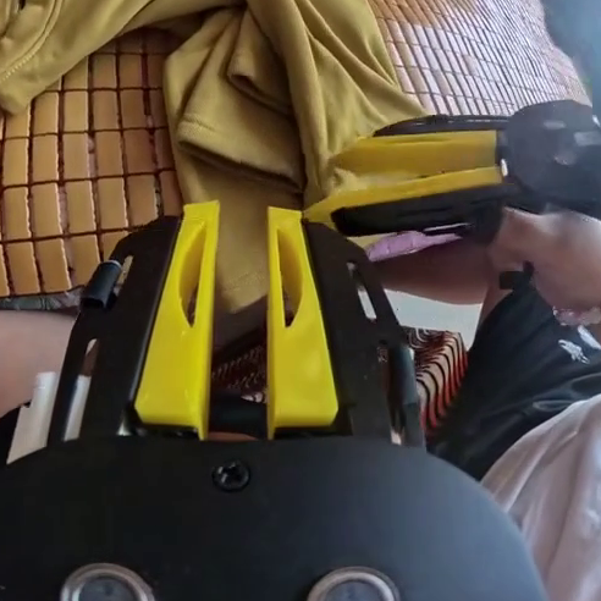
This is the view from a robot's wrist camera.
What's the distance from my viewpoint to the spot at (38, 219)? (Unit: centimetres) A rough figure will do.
23 cm
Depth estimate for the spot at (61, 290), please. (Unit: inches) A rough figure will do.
10 in
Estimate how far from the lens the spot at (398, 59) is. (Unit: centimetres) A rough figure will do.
41 cm
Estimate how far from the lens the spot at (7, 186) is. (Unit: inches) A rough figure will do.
8 in
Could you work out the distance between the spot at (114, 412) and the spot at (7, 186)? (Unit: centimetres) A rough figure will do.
28 cm
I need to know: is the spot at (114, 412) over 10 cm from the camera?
no
